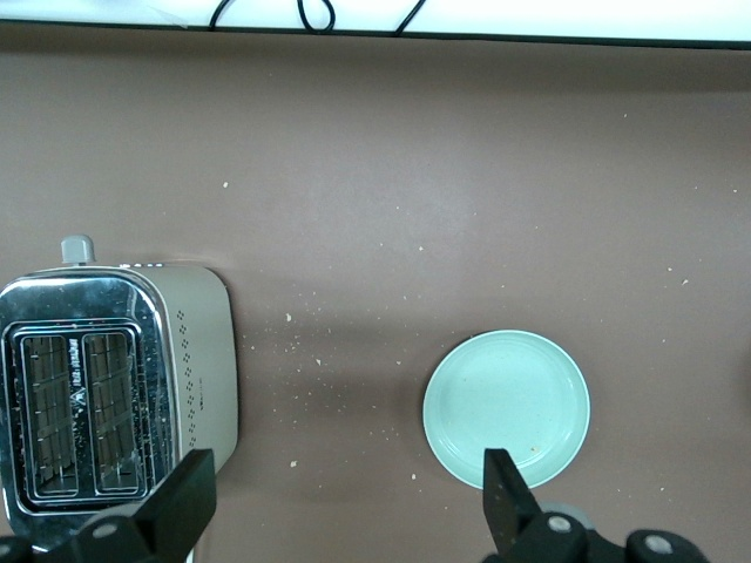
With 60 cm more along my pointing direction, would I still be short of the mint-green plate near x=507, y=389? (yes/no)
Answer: No.
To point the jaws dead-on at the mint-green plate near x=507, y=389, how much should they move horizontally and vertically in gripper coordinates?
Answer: It's 16.6 cm right and 9.8 cm down.
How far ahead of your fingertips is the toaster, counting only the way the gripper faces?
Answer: 24.0 cm from the fingertips.
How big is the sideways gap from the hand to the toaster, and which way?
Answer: Probably 22.5 cm left.
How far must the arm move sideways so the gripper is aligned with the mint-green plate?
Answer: Something like 16.6 cm right.
